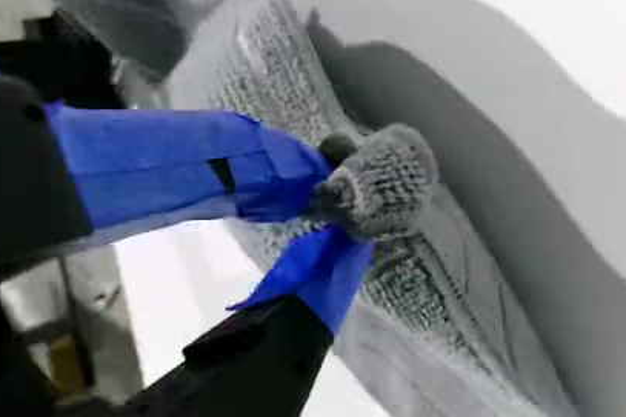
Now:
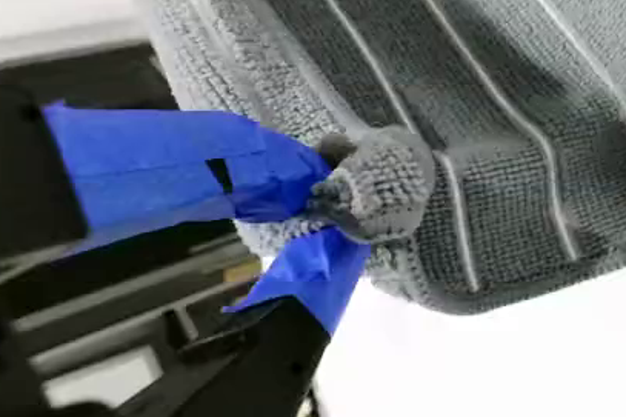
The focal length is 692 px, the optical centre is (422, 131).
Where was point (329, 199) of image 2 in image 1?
moved
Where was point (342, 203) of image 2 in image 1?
moved
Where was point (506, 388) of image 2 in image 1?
out of view
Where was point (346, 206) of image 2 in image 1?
moved
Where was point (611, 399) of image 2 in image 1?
out of view
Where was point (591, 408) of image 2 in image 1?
out of view
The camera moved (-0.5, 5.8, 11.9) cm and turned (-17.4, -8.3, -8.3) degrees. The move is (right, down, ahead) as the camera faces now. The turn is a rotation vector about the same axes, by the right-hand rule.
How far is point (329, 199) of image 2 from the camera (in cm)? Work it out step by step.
In image 1: it moved, so can't triangulate
Estimated depth ≈ 12.2 cm
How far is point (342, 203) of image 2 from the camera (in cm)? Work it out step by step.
In image 1: it moved, so can't triangulate
Estimated depth ≈ 12.2 cm
